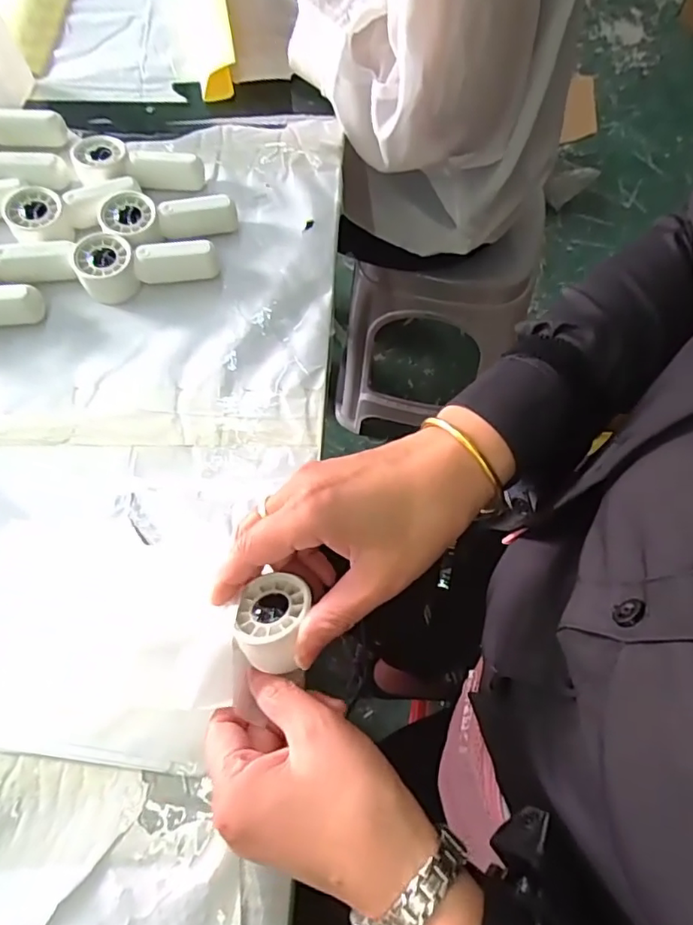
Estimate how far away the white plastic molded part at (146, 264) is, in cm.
46.3
